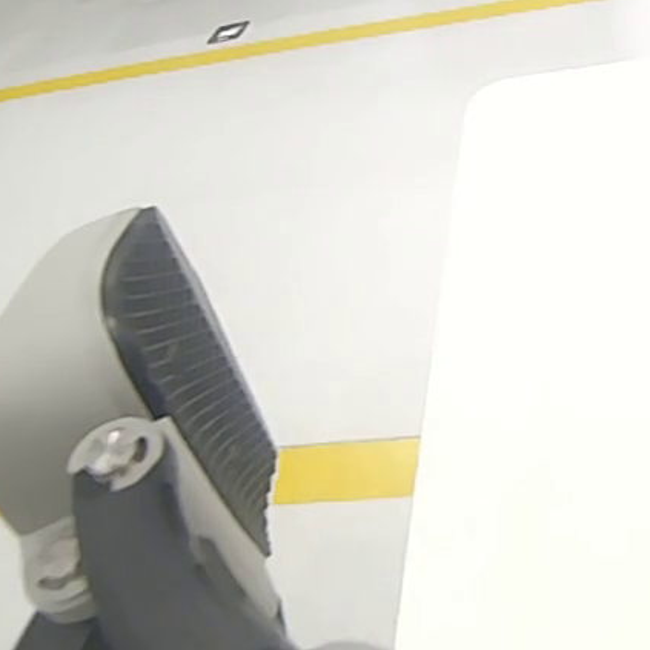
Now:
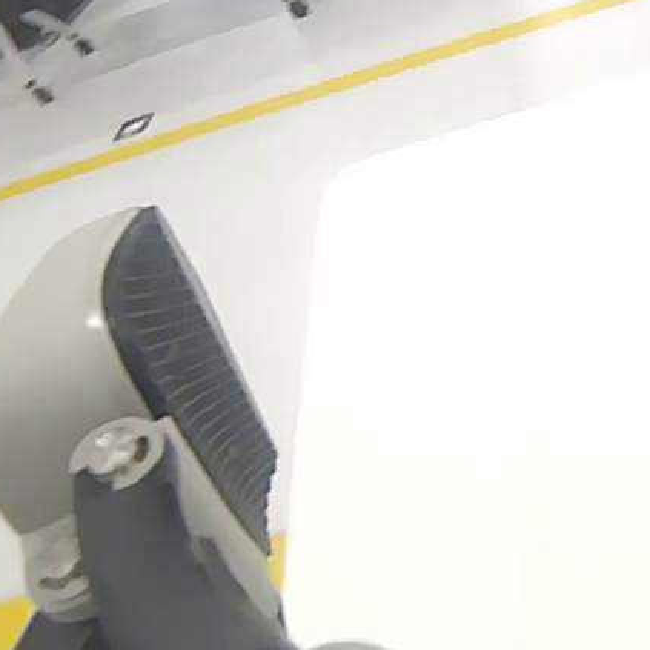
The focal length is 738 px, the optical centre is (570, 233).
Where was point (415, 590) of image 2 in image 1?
[550, 508]
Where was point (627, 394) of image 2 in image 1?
out of view
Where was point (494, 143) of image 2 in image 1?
[646, 80]
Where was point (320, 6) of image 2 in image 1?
out of view
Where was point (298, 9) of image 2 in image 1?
out of view
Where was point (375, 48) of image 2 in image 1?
out of view
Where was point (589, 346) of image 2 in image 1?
out of view
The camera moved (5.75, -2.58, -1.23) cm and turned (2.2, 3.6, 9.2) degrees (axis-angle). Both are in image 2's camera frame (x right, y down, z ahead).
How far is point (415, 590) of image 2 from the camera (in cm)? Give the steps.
In image 1: (550, 508)
Lens distortion: small
Without the rotation = (550, 508) rotated by (-2.2, -3.6, -9.2) degrees = (550, 545)
Parallax in x = 550 - 415 = 135 px
Pixels from centre = 550 - 570 = -20 px
Depth = (focal length · move right - pixels from centre · move ahead) / parallax = (738 · 5.75 - (-20) · (-1.23)) / 135 = (4243.5 - 24.6) / 135 = 4218.9 / 135 = 31.3 cm
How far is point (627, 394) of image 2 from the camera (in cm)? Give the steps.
In image 1: out of view, so can't triangulate
Estimated depth ≈ 34.7 cm
